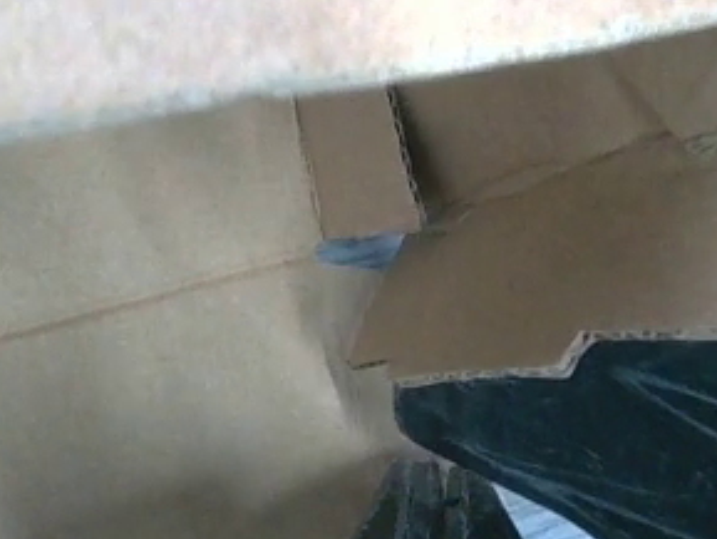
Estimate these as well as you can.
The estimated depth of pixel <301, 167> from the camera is 147 mm.
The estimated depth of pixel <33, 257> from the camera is 133 mm.
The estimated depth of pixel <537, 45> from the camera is 64 mm.
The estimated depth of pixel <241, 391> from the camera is 141 mm.
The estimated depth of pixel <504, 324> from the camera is 107 mm.
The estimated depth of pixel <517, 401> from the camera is 117 mm.
